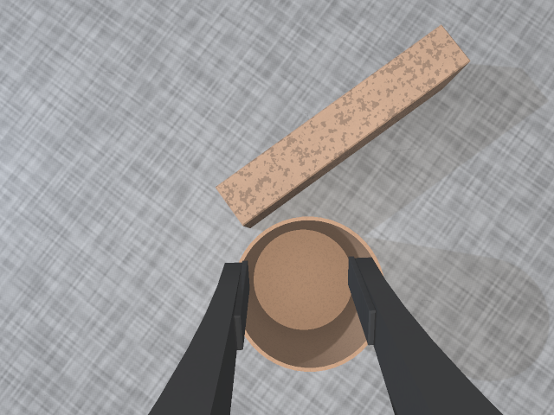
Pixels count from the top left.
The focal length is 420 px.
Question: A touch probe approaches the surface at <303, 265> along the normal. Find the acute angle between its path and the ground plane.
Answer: 90°

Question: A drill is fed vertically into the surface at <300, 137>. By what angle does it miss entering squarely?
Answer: 0°

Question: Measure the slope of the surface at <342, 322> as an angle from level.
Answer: 87°

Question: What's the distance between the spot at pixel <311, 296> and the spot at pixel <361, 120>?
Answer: 113 mm

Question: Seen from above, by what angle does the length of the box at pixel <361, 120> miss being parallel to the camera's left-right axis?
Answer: 36°

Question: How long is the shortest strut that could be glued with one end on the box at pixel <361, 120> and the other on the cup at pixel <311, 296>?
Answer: 12 mm

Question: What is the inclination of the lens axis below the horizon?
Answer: 85°

